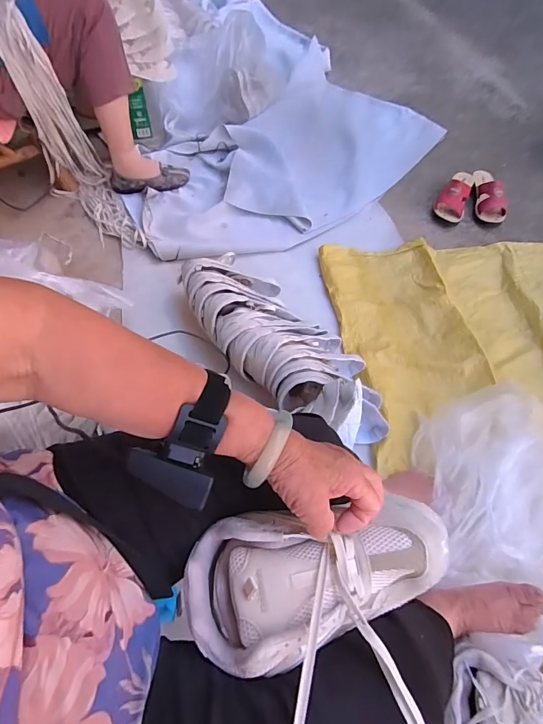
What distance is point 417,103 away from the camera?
1.551m

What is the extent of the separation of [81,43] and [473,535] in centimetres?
133.2

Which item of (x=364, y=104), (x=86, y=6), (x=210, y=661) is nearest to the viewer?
(x=210, y=661)

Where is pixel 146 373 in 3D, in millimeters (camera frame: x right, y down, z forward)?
(-84, 8, 267)

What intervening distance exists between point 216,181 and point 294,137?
0.267 meters

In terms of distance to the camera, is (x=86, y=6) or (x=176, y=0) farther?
(x=176, y=0)

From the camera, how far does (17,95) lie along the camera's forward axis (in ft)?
3.112

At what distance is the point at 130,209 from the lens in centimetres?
117.8

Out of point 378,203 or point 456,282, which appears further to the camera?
point 378,203

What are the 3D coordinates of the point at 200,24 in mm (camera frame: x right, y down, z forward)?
(-279, -1325, 1551)

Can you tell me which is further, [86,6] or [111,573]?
[86,6]

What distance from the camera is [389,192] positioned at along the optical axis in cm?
119.9

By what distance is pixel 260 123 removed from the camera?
1.294 metres

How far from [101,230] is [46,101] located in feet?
1.036

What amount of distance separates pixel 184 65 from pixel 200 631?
1624 millimetres

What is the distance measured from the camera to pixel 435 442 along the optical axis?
0.718m

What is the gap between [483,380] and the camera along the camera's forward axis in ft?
2.827

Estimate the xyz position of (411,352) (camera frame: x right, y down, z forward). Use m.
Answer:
(0.322, -0.021, 0.912)

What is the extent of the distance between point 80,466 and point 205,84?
4.690ft

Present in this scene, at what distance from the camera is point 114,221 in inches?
43.75

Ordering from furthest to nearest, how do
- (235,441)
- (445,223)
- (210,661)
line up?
(445,223), (210,661), (235,441)

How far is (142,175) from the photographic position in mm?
1145

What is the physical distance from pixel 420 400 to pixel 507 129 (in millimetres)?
1274
